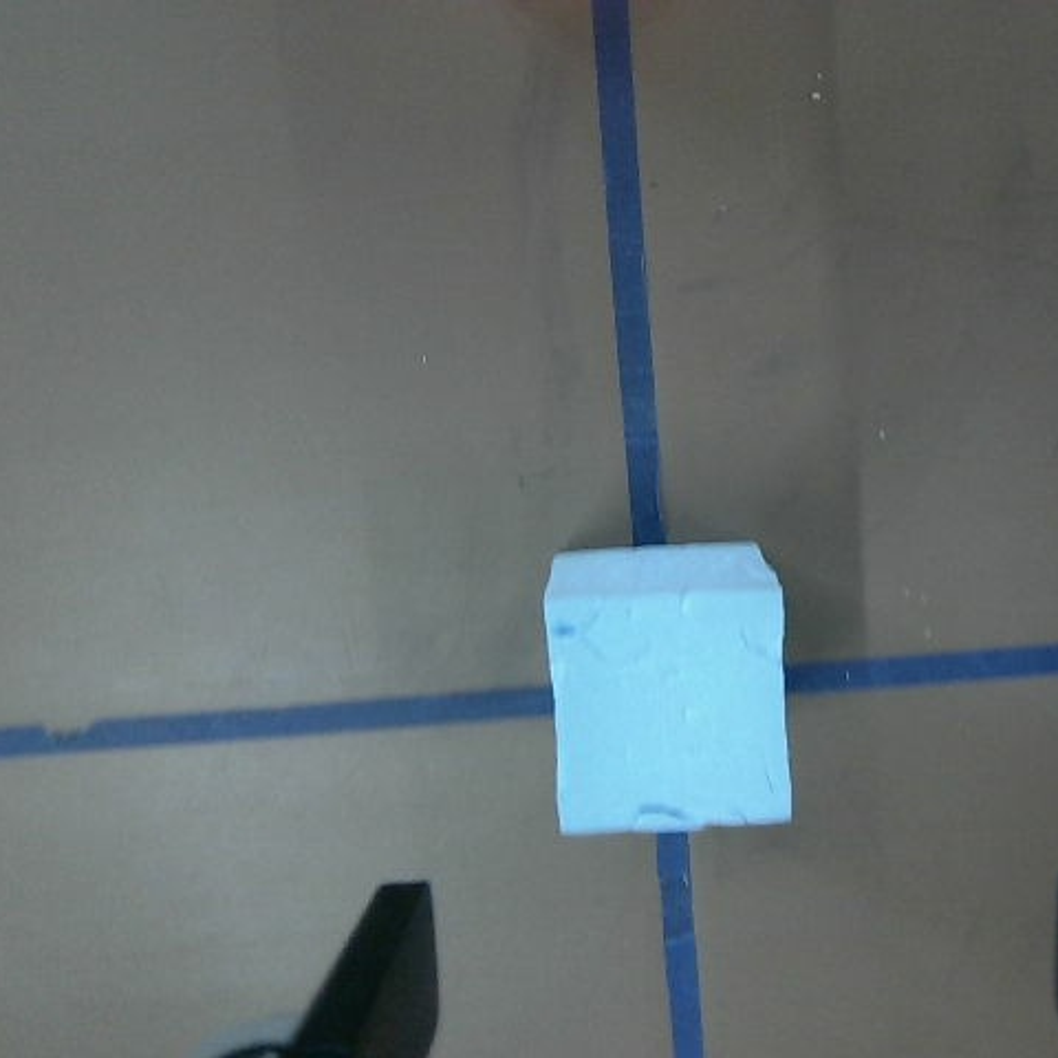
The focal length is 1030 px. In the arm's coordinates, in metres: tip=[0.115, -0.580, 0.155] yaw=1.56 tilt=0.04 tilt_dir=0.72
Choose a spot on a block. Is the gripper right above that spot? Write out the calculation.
Block: pixel (662, 633)
Spot straight below the gripper: (701, 707)
Gap right in the picture ≈ -0.010 m
Gap up in the picture ≈ 0.019 m
Picture right, in the arm's axes = (cos(yaw), sin(yaw)) = (cos(1.56), sin(1.56)) = (0.011, 1.000)
Picture up, in the arm's axes = (-sin(yaw), cos(yaw)) = (-1.000, 0.011)
Move = gap right * picture right + gap up * picture up = -0.010 * (0.011, 1.000) + 0.019 * (-1.000, 0.011) = (-0.019, -0.010) m
Goal = tip + move = (0.115, -0.580) + (-0.019, -0.010) = (0.096, -0.590) m
Length of the move = sqrt((-0.019)^2 + (-0.010)^2) = 0.021 m
Lined up (within 0.02 m)? 0.021 >= 0.02, so no
